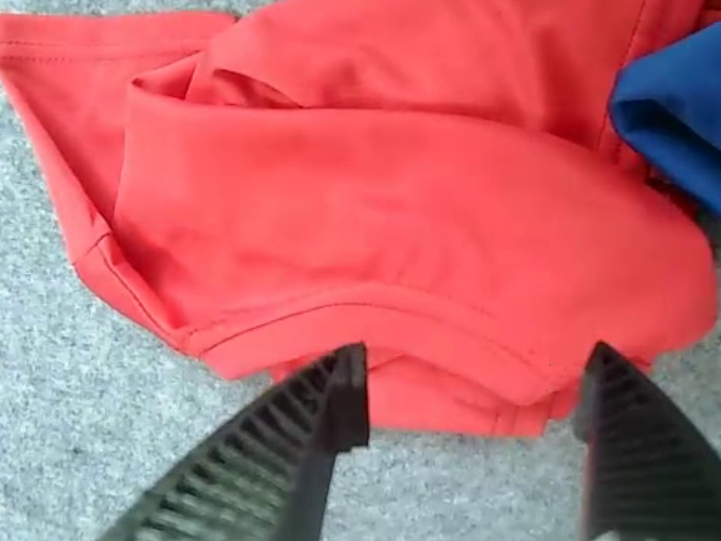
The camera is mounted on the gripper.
Which is closer to the camera if you compare the red shirt @ (422,187) and the surface at (135,264)? The red shirt @ (422,187).
The surface at (272,464) or the surface at (700,365): which one is farther away from the camera? That's the surface at (700,365).
How much distance separates the camera from the surface at (468,494)? Roughly is fine. 0.26 m or so.
what depth is the surface at (399,368) at
Roughly is fine. Roughly 0.25 m from the viewpoint.
Depth of the surface at (190,395) from the viewer? Roughly is fine. About 0.29 m.
what is distance of the surface at (625,196) to the camera
Roughly is fine. Estimated at 0.19 m.
